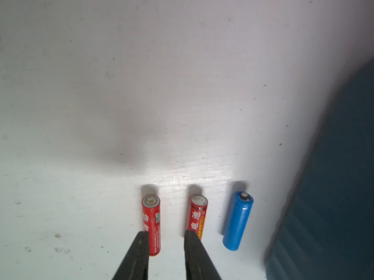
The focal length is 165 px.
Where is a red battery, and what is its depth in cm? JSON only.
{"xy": [151, 224], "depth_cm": 11.8}
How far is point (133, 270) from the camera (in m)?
0.065
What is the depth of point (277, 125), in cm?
11.2
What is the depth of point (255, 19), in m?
0.088
